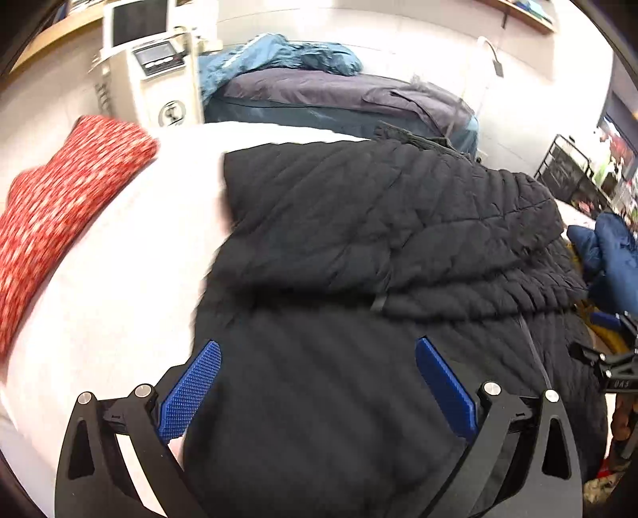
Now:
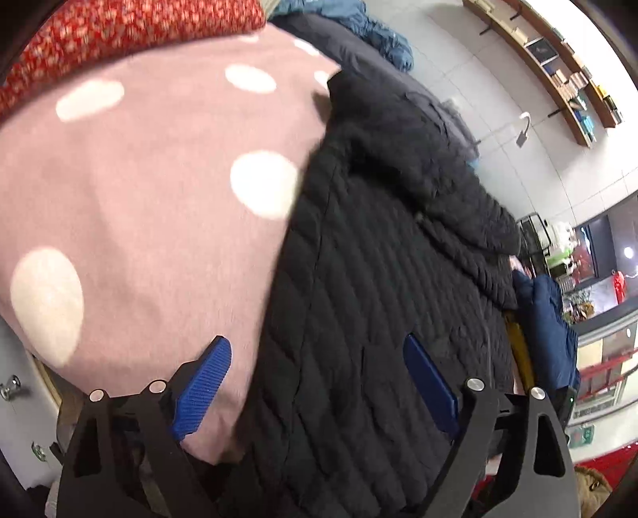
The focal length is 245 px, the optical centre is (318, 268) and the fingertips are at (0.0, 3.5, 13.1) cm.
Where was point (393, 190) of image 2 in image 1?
[316, 295]
